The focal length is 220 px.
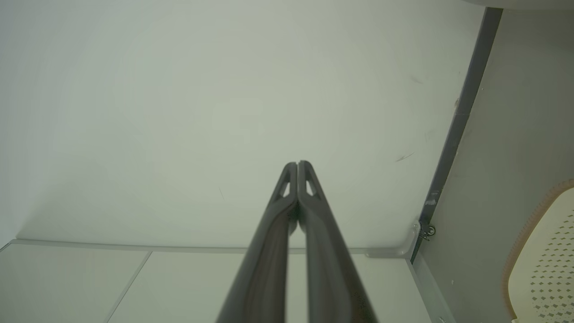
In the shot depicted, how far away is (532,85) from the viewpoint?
475 millimetres

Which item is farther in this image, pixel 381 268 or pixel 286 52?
pixel 381 268

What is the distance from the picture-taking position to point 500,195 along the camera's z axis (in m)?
0.577

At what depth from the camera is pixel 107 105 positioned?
0.706 m

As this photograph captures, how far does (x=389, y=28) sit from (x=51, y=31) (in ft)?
3.101

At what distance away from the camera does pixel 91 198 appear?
923mm

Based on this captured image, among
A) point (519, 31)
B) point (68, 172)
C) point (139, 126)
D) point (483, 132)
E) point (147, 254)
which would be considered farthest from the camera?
point (147, 254)

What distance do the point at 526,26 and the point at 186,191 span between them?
112.3cm

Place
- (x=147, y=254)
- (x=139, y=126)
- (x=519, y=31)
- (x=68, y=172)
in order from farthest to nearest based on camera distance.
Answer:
(x=147, y=254), (x=68, y=172), (x=139, y=126), (x=519, y=31)

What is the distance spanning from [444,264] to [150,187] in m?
1.181

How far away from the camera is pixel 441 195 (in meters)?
0.841

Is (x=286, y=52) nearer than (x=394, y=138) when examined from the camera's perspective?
Yes

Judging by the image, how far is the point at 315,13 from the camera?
567 mm

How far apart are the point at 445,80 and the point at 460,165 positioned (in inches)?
11.49

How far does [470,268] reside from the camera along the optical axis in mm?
691

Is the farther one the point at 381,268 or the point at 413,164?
the point at 381,268

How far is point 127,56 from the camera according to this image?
0.629m

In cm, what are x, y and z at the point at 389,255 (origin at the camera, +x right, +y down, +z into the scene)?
(46.7, 42.6, 99.0)

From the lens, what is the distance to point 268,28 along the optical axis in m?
0.589

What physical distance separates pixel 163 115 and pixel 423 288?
1.166m

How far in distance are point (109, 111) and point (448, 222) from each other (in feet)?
4.083

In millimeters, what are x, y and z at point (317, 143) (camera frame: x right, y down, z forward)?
(110, -57, 765)

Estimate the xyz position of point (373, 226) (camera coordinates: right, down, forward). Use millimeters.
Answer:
(382, 289, 963)
